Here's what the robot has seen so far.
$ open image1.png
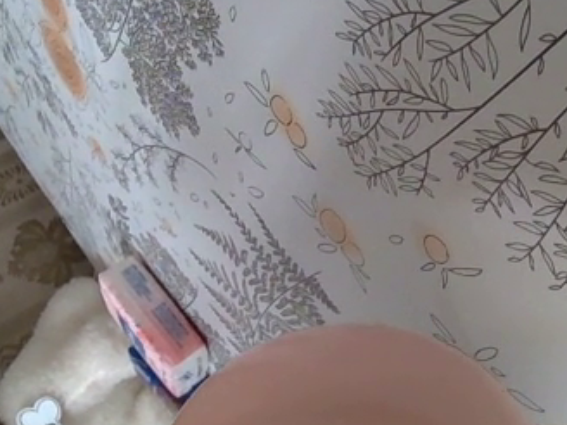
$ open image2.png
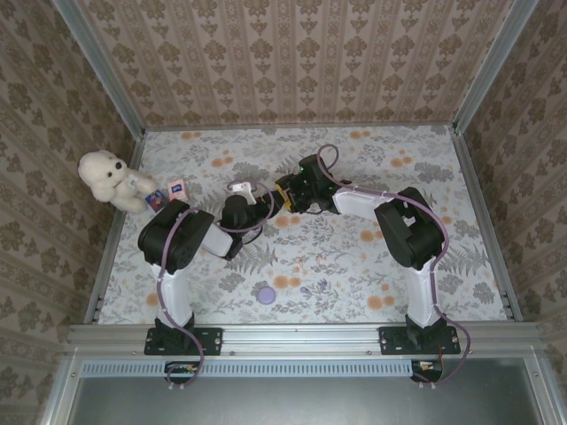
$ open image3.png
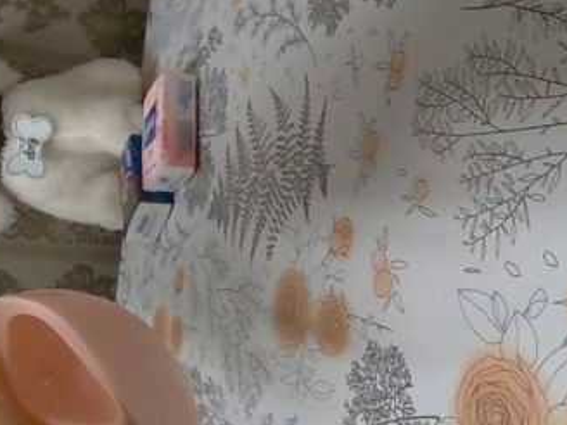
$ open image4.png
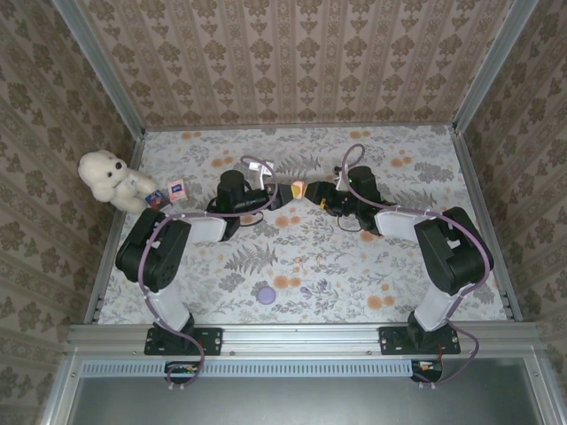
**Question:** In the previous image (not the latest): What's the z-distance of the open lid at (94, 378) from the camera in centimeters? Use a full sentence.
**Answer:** Relative to the camera, the open lid at (94, 378) sits at a depth of 9.2 centimetres.

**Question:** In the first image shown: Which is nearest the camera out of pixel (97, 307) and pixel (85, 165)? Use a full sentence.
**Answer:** Of pixel (97, 307) and pixel (85, 165), nearest the camera position is pixel (85, 165).

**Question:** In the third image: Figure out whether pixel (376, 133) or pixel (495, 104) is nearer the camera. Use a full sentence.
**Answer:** Of pixel (495, 104) and pixel (376, 133), nearest the camera position is pixel (495, 104).

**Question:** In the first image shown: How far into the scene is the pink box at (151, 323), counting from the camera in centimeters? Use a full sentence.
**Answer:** From the lens, the pink box at (151, 323) is about 39.5 centimetres away.

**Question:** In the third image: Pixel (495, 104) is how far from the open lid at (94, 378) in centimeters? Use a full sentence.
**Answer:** The 3D distance between the open lid at (94, 378) and pixel (495, 104) comes to 17.4 centimetres.

